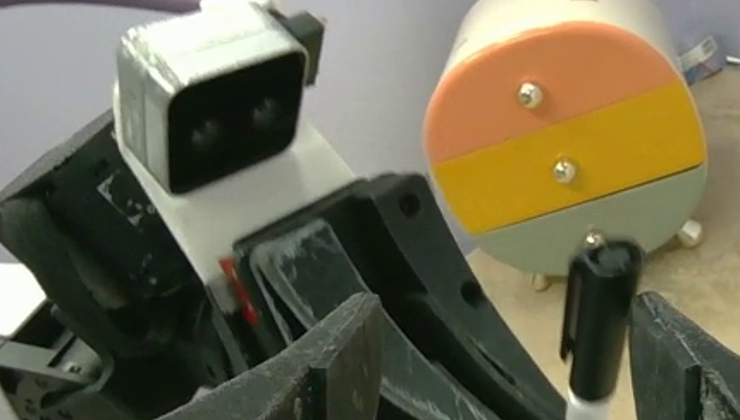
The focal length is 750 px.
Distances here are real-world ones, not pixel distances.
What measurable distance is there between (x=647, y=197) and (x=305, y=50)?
0.473m

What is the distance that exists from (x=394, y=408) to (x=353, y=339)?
0.270ft

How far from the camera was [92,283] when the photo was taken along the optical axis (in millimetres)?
280

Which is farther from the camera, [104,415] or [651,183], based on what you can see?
[651,183]

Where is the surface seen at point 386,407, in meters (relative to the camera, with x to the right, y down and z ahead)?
(0.005, 0.052, 0.197)

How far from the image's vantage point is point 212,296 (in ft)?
0.705

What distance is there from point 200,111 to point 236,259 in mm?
40

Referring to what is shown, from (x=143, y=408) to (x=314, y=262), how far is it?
135mm

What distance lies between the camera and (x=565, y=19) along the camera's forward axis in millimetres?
554

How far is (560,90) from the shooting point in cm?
57.2

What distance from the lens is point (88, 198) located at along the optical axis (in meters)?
0.265

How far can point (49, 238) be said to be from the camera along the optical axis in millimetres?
275

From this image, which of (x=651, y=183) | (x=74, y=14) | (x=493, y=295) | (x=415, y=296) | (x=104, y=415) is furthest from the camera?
(x=493, y=295)

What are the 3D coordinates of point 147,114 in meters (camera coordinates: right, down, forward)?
(-0.053, -0.023, 0.196)

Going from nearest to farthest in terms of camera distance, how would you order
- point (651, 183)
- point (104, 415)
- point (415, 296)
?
point (415, 296)
point (104, 415)
point (651, 183)

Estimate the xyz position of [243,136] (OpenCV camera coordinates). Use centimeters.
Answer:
(-3.3, -2.0, 21.2)

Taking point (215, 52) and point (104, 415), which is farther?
point (104, 415)

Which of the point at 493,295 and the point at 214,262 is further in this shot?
the point at 493,295

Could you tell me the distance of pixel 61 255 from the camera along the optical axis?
277 mm

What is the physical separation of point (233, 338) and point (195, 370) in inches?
3.25

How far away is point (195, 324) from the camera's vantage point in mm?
285

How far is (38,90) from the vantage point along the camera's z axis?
69.4 centimetres

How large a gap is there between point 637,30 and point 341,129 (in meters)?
0.335
